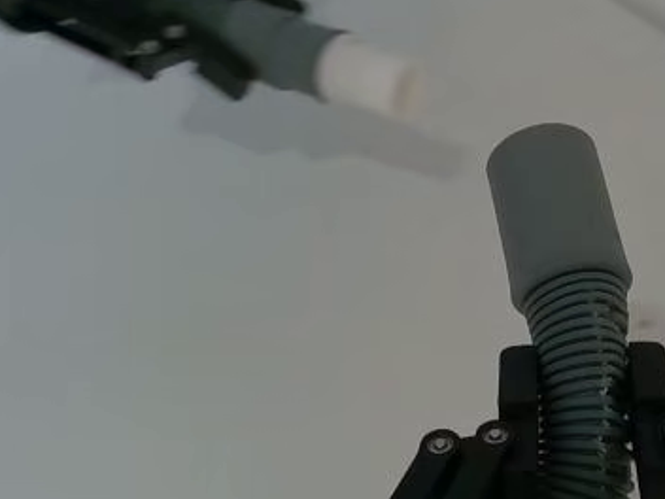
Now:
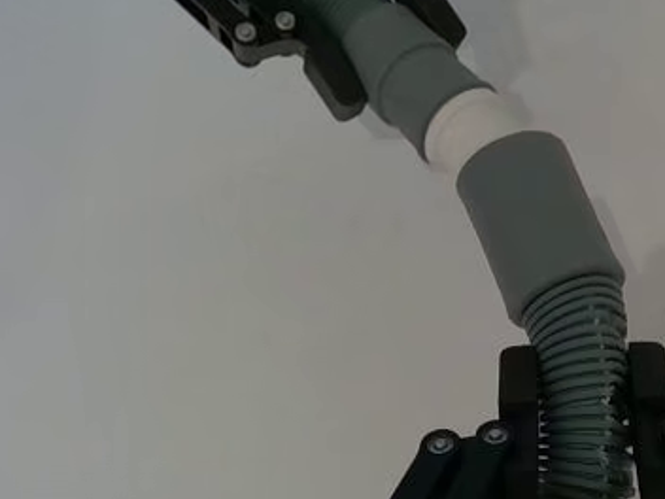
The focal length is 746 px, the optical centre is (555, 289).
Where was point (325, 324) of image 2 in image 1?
[120, 463]
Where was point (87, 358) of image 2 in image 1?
out of view
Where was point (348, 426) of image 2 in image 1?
out of view
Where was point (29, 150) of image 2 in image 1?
out of view
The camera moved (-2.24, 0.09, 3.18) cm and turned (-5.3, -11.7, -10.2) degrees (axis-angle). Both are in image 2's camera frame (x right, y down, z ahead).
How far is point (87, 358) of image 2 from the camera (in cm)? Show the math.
In image 1: out of view, so can't triangulate
Estimated depth ≈ 22.7 cm
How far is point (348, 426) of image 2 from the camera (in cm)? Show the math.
In image 1: out of view, so can't triangulate
Estimated depth ≈ 21.1 cm
